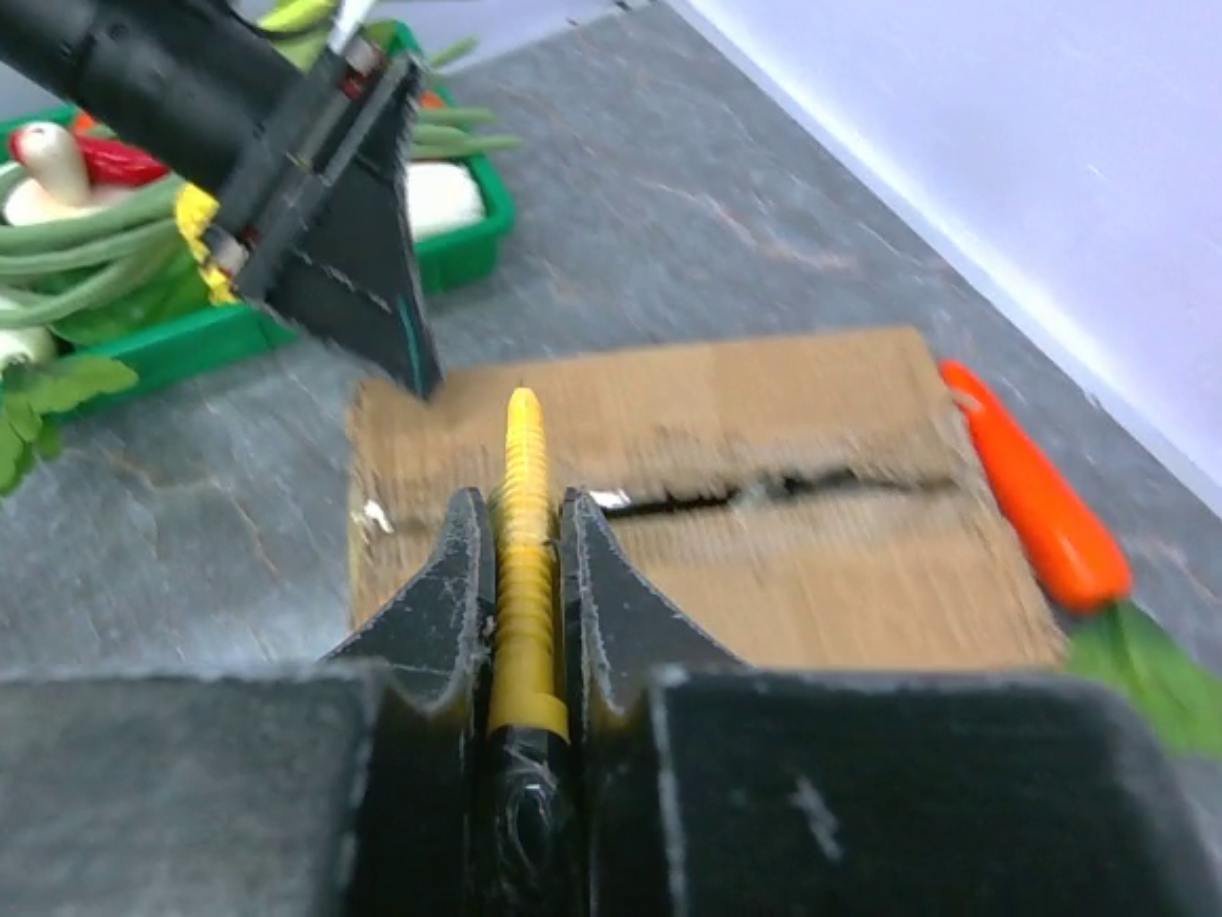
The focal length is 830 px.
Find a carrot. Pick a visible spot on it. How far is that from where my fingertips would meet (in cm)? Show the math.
Where the fingertips would meet: at (531, 513), depth ≈ 14.9 cm
Carrot: at (1083, 570), depth ≈ 44.9 cm
Forward = object depth - fingertip depth = 44.9 - 14.9 = 30.0 cm
Right of the fingertips ≈ 29.9 cm
Down from the fingertips ≈ 6.9 cm
Distance = √(forward² + right² + down²) = √(30.0² + 29.9² + 6.9²) = 42.9 cm
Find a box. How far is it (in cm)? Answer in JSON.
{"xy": [826, 528], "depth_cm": 30.9}
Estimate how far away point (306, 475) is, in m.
0.518
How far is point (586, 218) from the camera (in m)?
0.630
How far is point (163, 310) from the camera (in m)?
0.527
